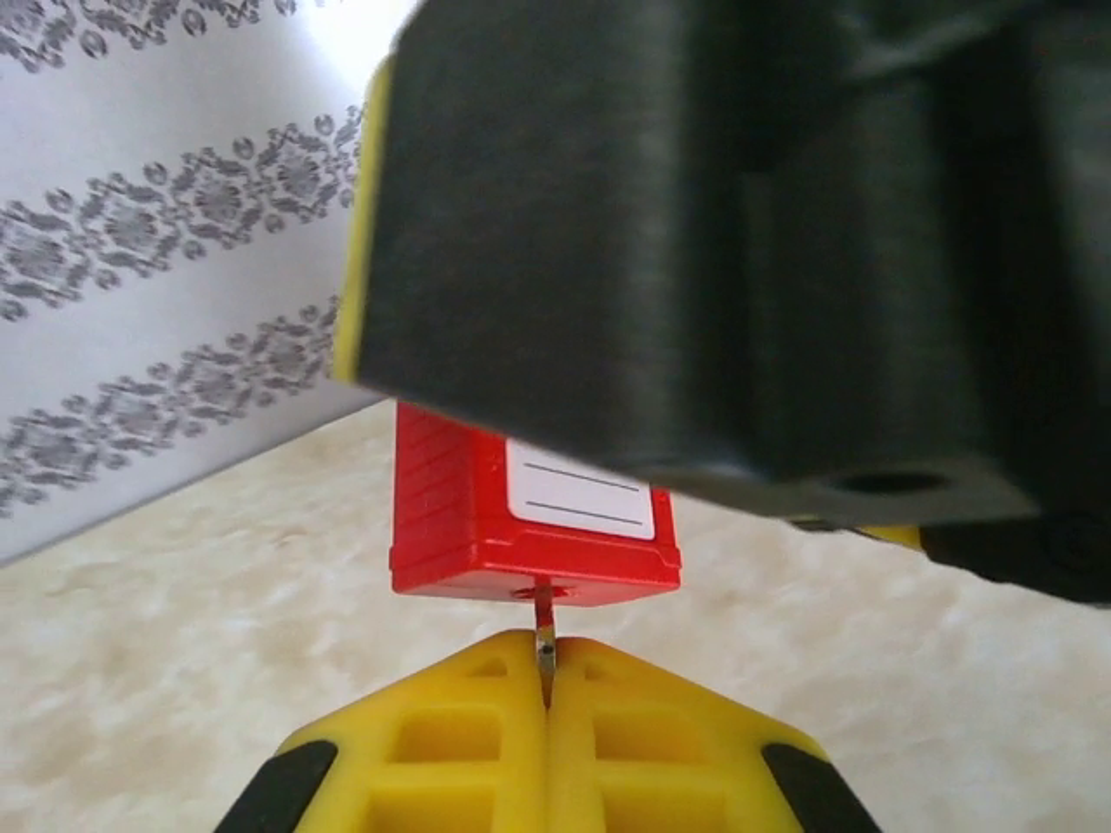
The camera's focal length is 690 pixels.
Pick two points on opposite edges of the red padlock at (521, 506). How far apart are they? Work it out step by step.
True size: about 3.9 cm
Endpoints: (395, 498), (672, 517)
Size in the image = sqrt((672 - 395)^2 + (517 - 498)^2) = 278 px
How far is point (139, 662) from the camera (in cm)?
42.5
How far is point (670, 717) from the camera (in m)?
0.072
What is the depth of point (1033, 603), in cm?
36.7
